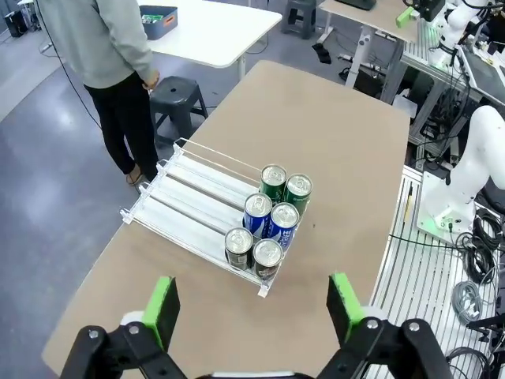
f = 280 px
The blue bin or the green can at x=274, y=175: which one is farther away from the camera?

the blue bin

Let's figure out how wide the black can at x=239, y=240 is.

4.7 centimeters

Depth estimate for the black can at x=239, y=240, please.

50.3 centimeters

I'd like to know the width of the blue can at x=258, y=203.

4.6 centimeters

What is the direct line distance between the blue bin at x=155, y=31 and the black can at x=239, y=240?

107.2 centimeters

